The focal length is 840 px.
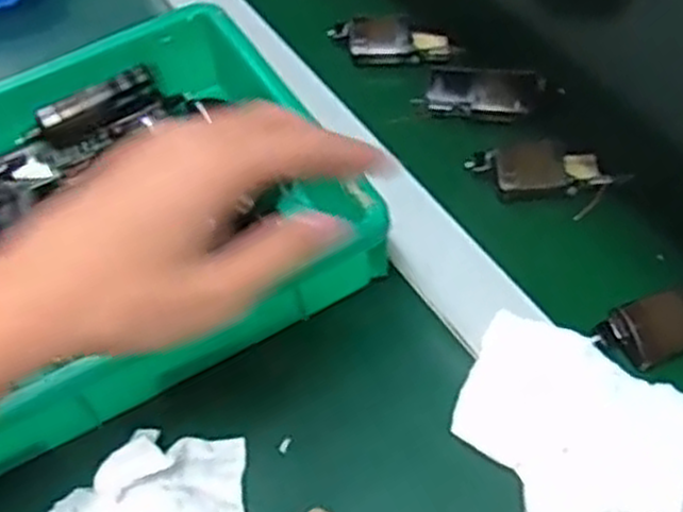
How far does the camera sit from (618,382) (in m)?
0.428

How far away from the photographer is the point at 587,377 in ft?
1.414

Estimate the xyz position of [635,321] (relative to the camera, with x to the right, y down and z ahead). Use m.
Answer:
(0.160, 0.036, 0.445)

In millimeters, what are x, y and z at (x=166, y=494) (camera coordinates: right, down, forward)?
(-84, 115, 401)

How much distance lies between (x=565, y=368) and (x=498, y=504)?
0.285 ft

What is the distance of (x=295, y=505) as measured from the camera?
41.8cm

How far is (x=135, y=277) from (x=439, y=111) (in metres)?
0.353

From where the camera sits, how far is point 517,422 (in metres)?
0.419

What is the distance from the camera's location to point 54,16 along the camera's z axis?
0.743 metres

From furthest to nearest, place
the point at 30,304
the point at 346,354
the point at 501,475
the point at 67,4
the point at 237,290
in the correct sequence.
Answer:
the point at 67,4 → the point at 346,354 → the point at 501,475 → the point at 237,290 → the point at 30,304

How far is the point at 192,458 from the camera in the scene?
0.431m

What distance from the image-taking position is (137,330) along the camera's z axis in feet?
0.999

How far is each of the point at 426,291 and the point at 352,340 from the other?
0.170 ft

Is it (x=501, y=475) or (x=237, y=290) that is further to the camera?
(x=501, y=475)

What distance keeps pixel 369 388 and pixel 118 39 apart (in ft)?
0.971

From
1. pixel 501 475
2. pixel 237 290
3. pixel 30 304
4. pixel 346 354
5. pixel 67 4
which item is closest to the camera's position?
pixel 30 304

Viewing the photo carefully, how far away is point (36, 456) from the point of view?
448 millimetres

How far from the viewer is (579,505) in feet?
1.263

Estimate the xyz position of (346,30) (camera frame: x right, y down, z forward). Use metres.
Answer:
(0.005, -0.170, 0.660)

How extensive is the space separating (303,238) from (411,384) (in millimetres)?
147

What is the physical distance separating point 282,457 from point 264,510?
1.21 inches

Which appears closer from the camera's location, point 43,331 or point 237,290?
point 43,331

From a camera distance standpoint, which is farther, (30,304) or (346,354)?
(346,354)
